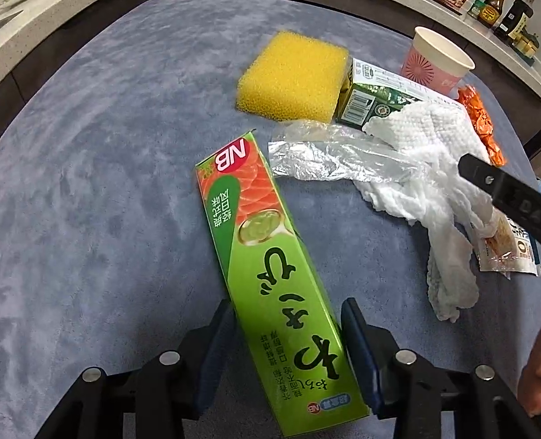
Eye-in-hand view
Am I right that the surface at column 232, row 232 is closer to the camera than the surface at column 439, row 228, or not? Yes.
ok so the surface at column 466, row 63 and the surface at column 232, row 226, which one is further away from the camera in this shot The surface at column 466, row 63.
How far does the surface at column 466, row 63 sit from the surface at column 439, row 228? 7.5in.
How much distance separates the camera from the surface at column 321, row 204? 7.1in.
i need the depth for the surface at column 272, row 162 6.9in.
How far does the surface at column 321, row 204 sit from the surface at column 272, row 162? 1.7in.
